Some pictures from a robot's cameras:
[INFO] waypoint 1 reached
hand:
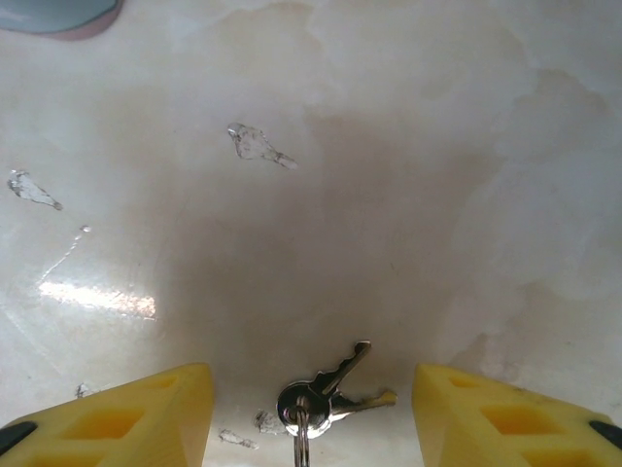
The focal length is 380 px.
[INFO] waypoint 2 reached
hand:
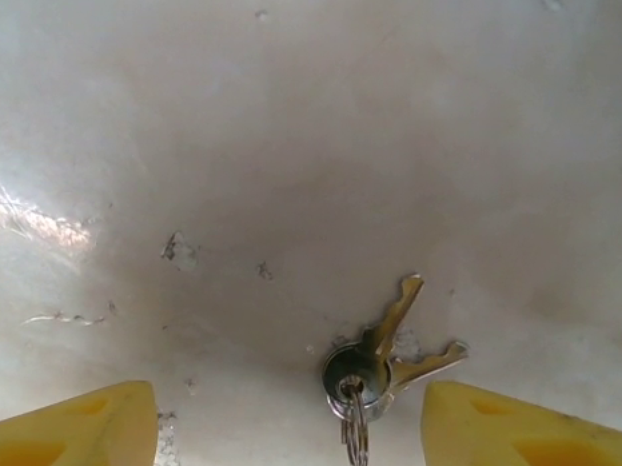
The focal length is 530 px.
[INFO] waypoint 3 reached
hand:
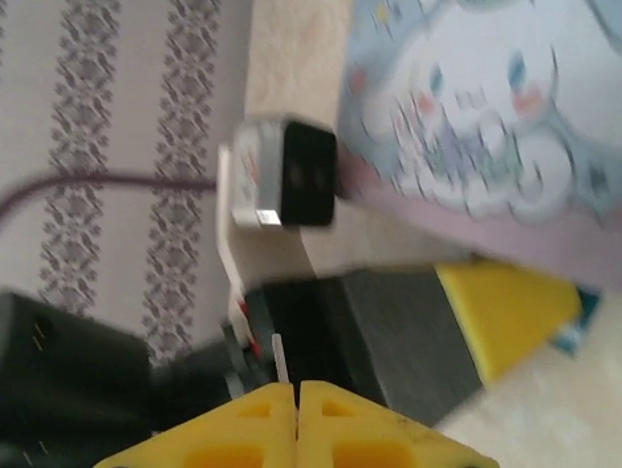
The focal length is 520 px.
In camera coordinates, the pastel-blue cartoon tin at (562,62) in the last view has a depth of 12.4 centimeters.
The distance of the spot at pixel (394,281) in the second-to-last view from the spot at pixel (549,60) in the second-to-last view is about 4.9 centimeters.
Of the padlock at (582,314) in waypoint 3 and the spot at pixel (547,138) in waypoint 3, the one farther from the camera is the padlock at (582,314) in waypoint 3.
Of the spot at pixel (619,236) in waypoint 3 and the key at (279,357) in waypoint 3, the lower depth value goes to the spot at pixel (619,236) in waypoint 3.
